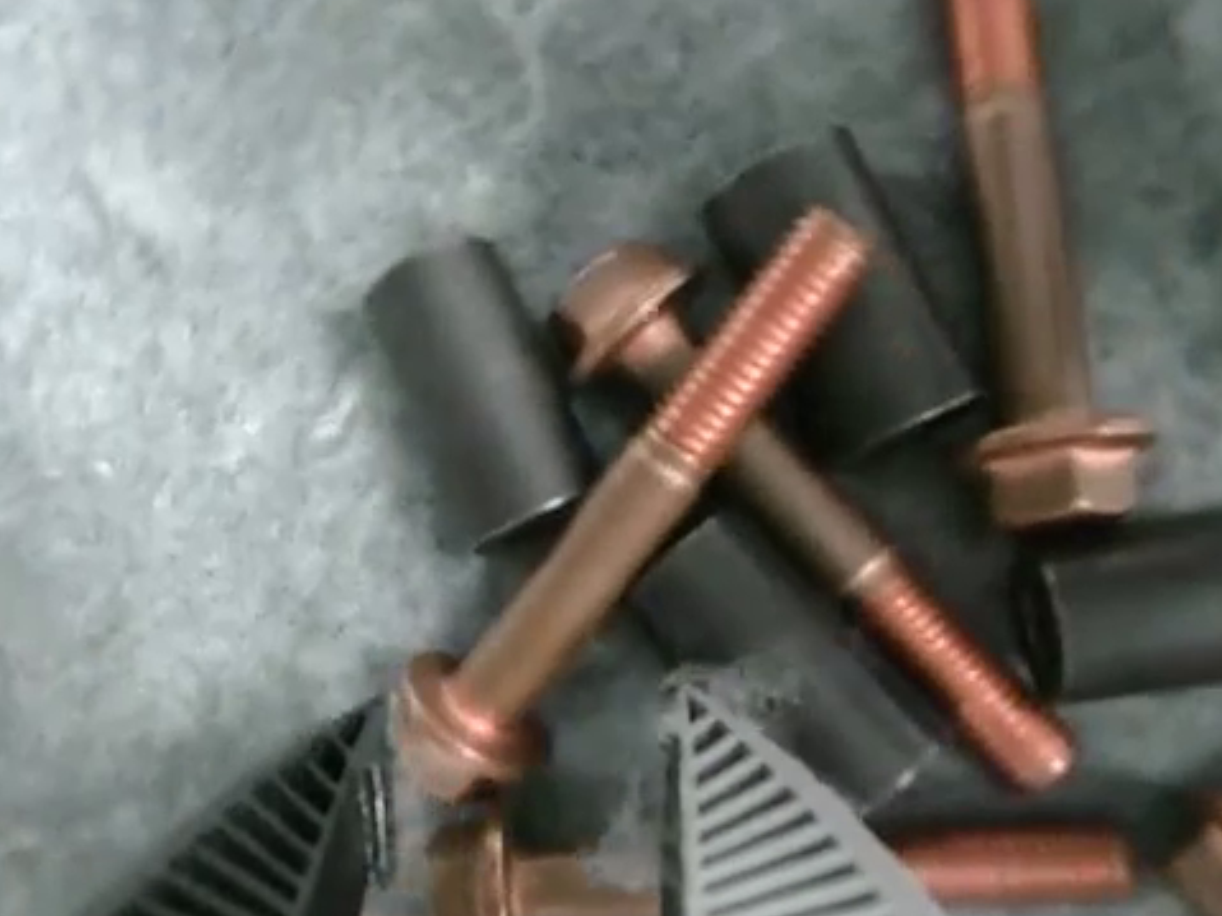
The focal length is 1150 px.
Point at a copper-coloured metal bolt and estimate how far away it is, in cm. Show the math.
Location: (463, 731)
Edge pixels: (416, 777), (859, 276)
Apparent size = sqrt((859 - 416)^2 + (777 - 276)^2) = 669 px
Actual size ≈ 7.0 cm
Depth = focal length * actual size / apparent size = 1150 * 7.0 / 669 = 12.0 cm
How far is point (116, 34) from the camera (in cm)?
15.6
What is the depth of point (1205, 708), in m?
0.121
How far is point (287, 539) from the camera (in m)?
0.146
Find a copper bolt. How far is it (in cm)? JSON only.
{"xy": [496, 891], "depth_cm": 12.5}
